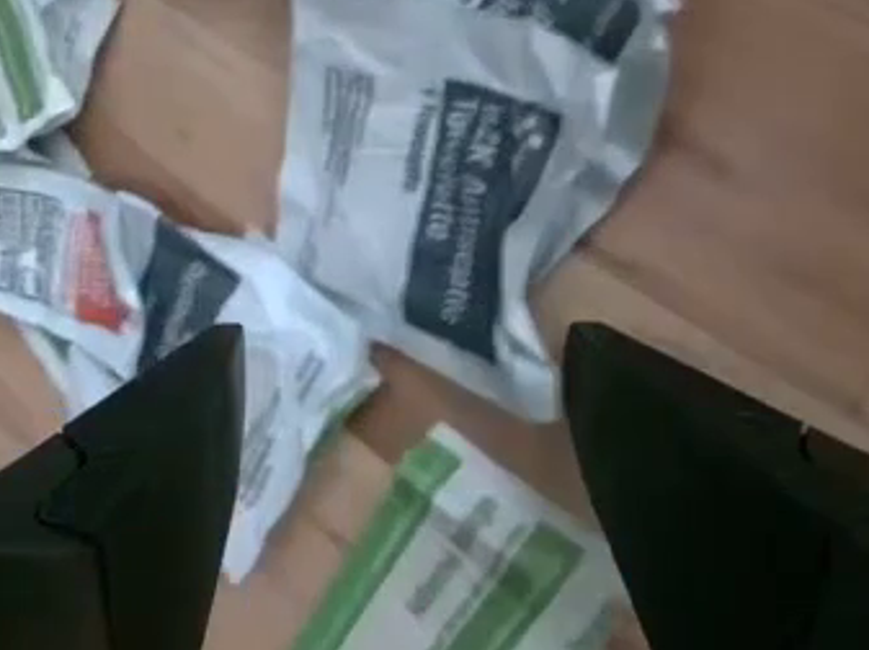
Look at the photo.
**For alignment with the white packet at (468, 130), how should the TCP move sideways and vertically in the tool frame?**
Right by 0.007 m; up by 0.025 m

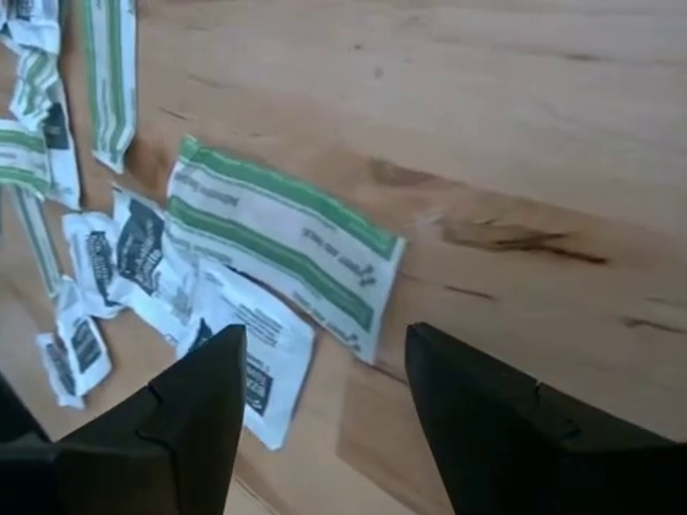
**For alignment with the green-and-white bandage strip at (112, 89), how should the TCP move sideways and vertically in the tool frame?**
Left by 0.071 m; up by 0.054 m

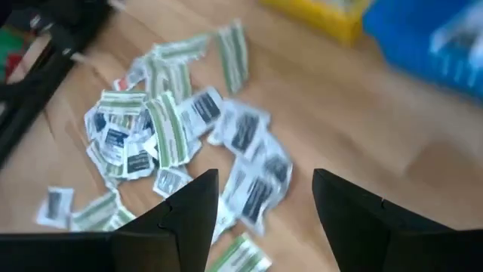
**For alignment with the blue bin at (389, 15), how should the TCP move sideways and vertically in the tool frame?**
Right by 0.080 m; up by 0.073 m

